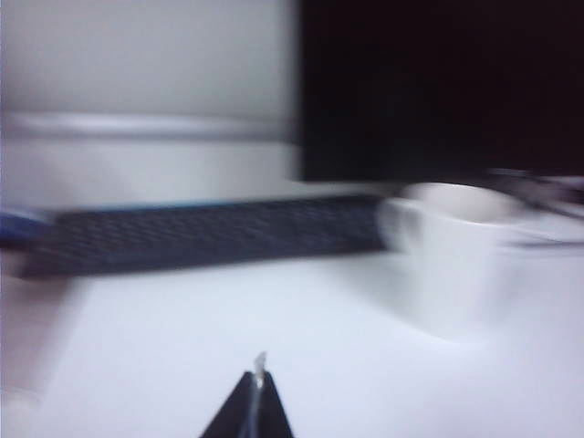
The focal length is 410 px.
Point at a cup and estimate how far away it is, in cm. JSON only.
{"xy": [451, 228], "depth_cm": 33.0}
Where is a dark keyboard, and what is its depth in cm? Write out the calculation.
Pixel: (144, 239)
Endpoints: (34, 245), (376, 225)
Span in the image = √((376 − 34)² + (245 − 225)²) = 343 px
Actual span ≈ 39.2 cm
Distance = focal length × actual span ÷ span in the image = 410 × 39.2 ÷ 343 = 46.9 cm
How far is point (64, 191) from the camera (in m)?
0.636
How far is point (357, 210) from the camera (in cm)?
55.3
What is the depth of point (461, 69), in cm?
44.6
